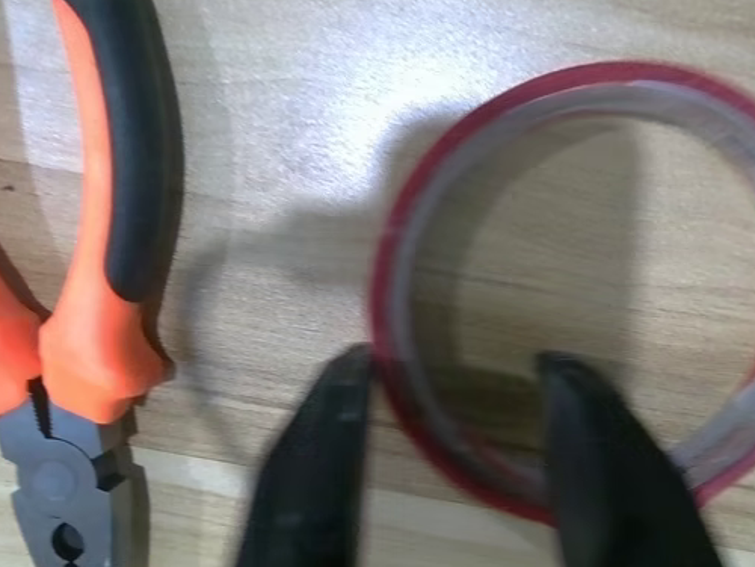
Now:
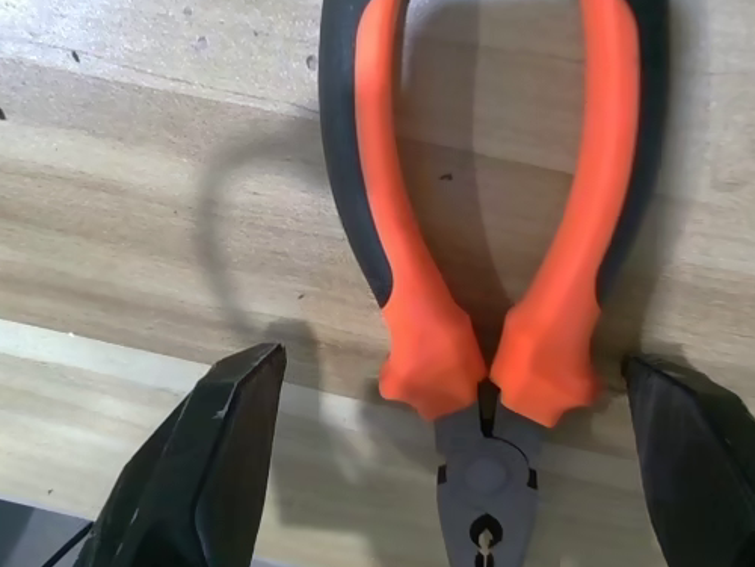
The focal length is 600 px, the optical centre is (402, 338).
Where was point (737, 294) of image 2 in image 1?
[294, 288]
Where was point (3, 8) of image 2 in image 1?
out of view
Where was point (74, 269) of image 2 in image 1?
out of view
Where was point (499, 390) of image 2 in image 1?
[46, 387]
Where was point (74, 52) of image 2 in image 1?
out of view
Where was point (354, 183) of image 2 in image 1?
out of view
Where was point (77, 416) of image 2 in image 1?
out of view
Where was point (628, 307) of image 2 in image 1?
[198, 307]
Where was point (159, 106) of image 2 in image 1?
out of view
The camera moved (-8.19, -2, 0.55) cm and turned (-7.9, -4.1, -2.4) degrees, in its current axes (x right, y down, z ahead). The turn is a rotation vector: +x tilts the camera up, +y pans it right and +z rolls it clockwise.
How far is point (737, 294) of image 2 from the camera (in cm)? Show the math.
In image 1: (294, 288)
Lens distortion: small
Corrected for the turn = (294, 288) rotated by (7.9, 4.1, 2.4) degrees = (340, 200)
Parallax in x = 340 - 737 = -397 px
Pixels from centre = 340 - 402 = -62 px
Depth = (focal length * move right - pixels from centre * move ahead) / parallax = (600 * (-8.19) - (-62) * 0.55) / (-397) = (-4914 - (-34.1)) / (-397) = -4879.9 / (-397) = 12.3 cm
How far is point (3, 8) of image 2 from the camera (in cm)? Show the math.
In image 1: out of view, so can't triangulate
Depth: about 11.9 cm
